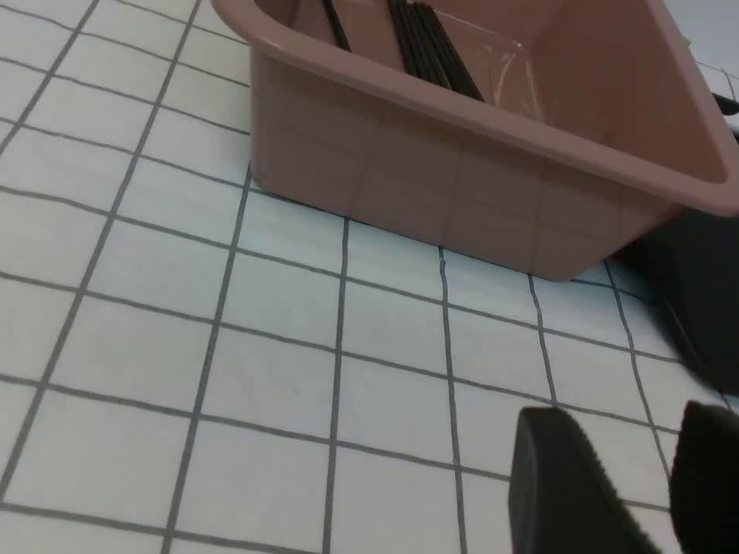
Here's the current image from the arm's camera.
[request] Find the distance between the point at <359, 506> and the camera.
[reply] Maybe 216 millimeters.
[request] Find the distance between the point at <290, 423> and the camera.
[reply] Maybe 227 millimeters.
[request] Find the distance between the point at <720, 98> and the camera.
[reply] Maybe 540 millimeters.
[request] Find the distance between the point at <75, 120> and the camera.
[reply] Maybe 282 millimeters.
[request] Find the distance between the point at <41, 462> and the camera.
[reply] Maybe 190 millimeters.
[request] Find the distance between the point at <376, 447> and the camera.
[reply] Maybe 232 millimeters.
